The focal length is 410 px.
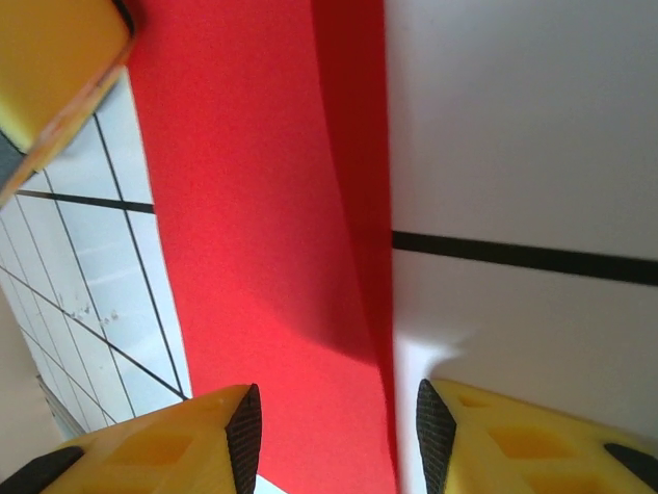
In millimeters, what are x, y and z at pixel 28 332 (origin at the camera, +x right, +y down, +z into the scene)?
(-396, 112, 535)

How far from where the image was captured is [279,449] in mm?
152

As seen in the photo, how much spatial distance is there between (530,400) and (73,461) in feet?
0.255

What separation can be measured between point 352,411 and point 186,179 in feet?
0.282

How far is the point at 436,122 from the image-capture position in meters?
0.070

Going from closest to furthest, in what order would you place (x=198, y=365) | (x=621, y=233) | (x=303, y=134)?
1. (x=621, y=233)
2. (x=303, y=134)
3. (x=198, y=365)

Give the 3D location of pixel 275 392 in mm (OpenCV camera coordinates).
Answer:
(-18, 49, 139)

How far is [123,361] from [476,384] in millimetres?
245

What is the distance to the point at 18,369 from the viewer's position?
0.624m

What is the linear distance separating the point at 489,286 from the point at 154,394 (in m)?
0.227

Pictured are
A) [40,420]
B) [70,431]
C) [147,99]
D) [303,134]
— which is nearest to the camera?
[303,134]

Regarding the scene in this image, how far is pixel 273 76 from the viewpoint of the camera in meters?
0.091

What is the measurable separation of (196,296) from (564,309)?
0.409ft

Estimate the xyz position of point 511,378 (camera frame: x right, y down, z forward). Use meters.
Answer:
(0.035, 0.025, 0.077)

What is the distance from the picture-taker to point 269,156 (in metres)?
0.101

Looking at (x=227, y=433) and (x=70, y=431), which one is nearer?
(x=227, y=433)

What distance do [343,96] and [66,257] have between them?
261mm

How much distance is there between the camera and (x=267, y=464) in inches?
6.44

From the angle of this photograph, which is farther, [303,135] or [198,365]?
[198,365]

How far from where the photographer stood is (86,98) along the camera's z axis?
11.0 centimetres

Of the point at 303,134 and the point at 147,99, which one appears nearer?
the point at 303,134

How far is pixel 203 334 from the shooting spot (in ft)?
0.531

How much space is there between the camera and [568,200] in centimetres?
6.1
